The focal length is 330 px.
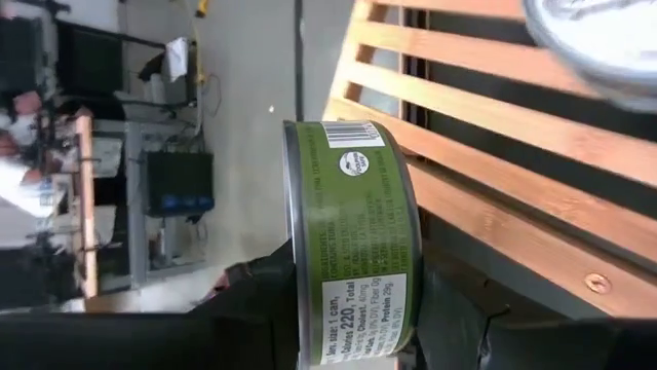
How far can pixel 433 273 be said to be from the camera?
0.083 metres

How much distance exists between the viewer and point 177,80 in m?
2.655

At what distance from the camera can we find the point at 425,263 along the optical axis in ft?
0.287

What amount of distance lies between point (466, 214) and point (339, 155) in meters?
0.118

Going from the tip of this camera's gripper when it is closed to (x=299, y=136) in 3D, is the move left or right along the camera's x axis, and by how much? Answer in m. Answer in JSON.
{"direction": "left", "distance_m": 0.019}

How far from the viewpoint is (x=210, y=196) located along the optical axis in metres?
2.485

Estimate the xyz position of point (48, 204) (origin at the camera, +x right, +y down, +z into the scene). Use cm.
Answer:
(-200.3, 11.4, 232.8)

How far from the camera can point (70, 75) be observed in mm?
2262

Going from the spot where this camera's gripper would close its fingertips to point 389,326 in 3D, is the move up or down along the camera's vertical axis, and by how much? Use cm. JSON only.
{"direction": "down", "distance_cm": 1.9}

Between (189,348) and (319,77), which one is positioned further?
(319,77)

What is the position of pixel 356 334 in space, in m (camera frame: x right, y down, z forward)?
(0.007, 0.040, 0.090)

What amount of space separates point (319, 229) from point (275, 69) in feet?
6.359

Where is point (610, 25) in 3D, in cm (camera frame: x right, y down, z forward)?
(7.7, -4.5, 9.1)

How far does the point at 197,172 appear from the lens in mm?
2411

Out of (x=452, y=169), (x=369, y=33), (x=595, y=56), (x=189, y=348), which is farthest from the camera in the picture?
(x=369, y=33)

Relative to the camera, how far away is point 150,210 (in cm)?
224.0

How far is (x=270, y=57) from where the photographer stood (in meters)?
1.906

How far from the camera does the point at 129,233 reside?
2.392 m

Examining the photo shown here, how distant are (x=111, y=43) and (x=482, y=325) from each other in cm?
319.2

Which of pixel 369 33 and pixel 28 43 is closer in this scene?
pixel 369 33

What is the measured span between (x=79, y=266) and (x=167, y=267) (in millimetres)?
570

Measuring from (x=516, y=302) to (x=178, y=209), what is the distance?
8.349 feet

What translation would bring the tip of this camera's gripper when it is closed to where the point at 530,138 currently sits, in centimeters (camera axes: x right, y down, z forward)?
(8.4, -4.3, 4.7)

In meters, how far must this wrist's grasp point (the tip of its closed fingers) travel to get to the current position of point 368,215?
0.026

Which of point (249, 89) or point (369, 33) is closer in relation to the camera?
point (369, 33)

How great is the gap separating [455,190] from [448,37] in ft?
0.282

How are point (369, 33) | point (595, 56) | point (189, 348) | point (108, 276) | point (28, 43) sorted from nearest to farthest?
point (189, 348)
point (595, 56)
point (369, 33)
point (28, 43)
point (108, 276)
